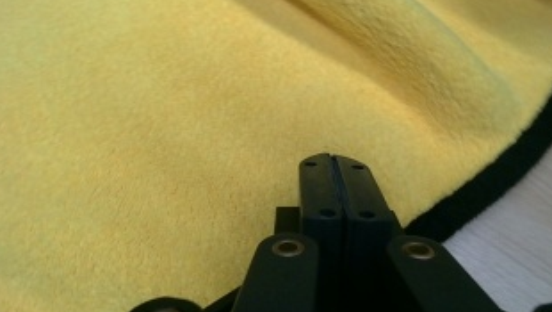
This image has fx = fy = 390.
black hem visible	True.
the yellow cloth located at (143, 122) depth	4.3 inches.
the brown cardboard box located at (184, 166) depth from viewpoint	Brown cardboard box not found.
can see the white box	False.
